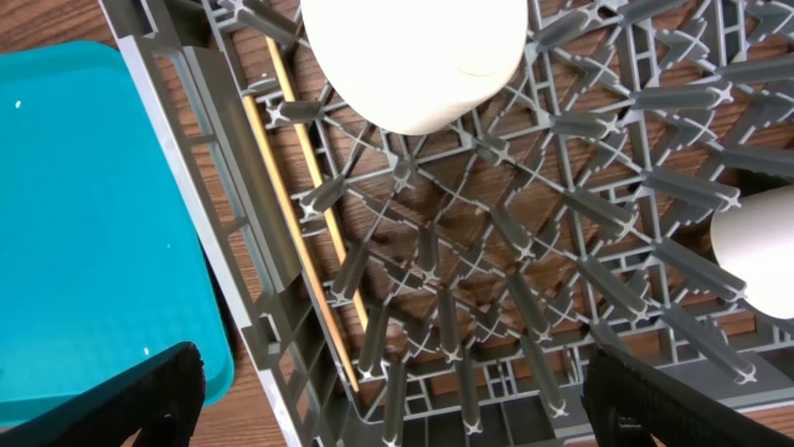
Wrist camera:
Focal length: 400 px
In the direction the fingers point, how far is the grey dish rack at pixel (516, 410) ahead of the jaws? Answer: 15.6 cm in the pointing direction.
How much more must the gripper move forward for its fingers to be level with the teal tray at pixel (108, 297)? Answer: Estimated 21.5 cm.
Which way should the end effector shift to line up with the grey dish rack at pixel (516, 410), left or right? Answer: Right, that's it.
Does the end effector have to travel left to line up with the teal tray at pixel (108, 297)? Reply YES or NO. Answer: YES
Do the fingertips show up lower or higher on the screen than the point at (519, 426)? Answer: The fingertips are higher in the camera image.
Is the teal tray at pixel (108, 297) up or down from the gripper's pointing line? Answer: To aim directly at the teal tray at pixel (108, 297), the end effector must shift, in its own frame, down.
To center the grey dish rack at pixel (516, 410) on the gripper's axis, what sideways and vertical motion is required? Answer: The gripper should go 9.6 cm right and 19.7 cm down.
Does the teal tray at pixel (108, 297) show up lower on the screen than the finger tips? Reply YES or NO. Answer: NO.
